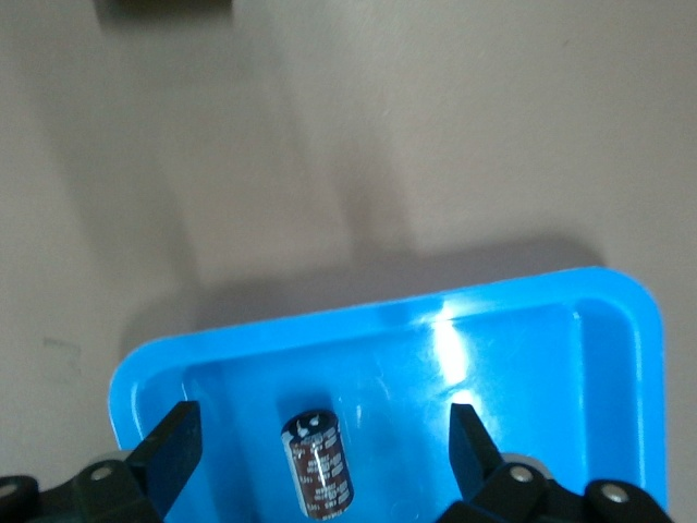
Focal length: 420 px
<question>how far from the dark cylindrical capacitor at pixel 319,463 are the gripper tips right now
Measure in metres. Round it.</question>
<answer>The gap is 0.06 metres.</answer>
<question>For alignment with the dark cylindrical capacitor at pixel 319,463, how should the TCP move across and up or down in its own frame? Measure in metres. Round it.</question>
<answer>Go 0.01 metres left and 0.04 metres down.</answer>
